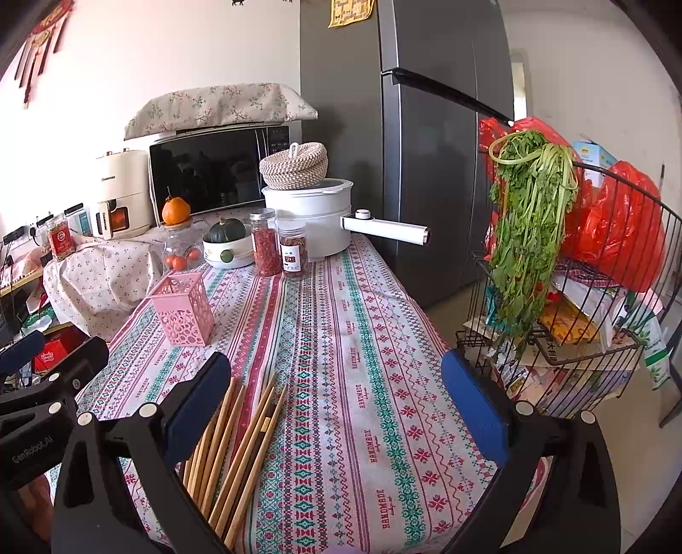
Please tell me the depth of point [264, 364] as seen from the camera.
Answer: About 356 mm.
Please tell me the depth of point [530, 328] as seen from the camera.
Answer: About 233 mm.
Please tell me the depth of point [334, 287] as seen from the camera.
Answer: About 554 mm.
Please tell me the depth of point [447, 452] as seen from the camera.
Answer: About 213 mm.
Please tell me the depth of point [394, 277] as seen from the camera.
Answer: About 591 mm.
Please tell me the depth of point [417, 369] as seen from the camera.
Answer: About 331 mm.
